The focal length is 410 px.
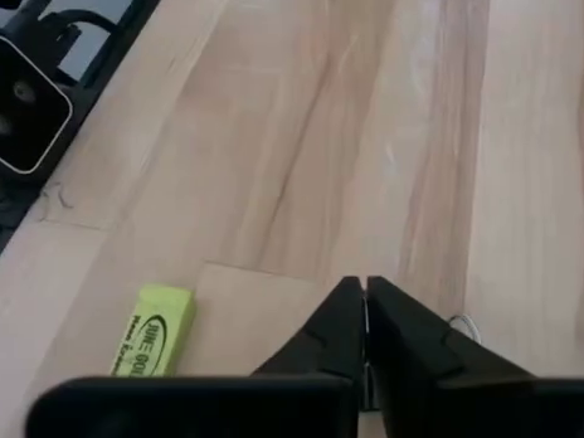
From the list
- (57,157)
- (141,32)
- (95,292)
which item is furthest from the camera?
(141,32)

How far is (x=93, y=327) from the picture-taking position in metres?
0.15

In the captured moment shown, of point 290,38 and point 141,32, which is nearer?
point 290,38

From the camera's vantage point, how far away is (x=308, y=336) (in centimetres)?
7.1

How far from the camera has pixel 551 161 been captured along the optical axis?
0.480 ft

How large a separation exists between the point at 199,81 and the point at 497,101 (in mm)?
138

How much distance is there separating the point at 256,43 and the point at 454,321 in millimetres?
163

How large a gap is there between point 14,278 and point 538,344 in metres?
0.19

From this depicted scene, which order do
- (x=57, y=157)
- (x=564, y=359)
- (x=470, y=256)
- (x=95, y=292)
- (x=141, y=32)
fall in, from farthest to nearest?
(x=141, y=32) > (x=57, y=157) > (x=95, y=292) > (x=470, y=256) > (x=564, y=359)

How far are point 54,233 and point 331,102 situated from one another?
130 mm

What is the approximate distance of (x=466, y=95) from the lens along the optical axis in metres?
0.17

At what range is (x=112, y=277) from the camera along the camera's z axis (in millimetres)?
159

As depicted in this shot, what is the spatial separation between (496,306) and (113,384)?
0.401ft

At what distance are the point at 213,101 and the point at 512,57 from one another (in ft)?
0.45

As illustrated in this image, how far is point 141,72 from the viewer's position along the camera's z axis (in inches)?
8.39

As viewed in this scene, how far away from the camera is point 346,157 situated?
16.5cm

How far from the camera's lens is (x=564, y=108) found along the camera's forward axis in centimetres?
15.6

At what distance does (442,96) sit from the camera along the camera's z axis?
0.559 ft

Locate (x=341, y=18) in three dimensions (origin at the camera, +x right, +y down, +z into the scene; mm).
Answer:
(26, -102, 206)

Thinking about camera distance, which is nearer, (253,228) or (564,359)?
(564,359)

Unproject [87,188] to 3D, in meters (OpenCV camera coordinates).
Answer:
(-0.089, -0.013, 0.183)

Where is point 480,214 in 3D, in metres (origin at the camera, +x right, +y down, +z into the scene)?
(0.068, -0.002, 0.142)

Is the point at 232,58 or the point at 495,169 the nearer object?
the point at 495,169
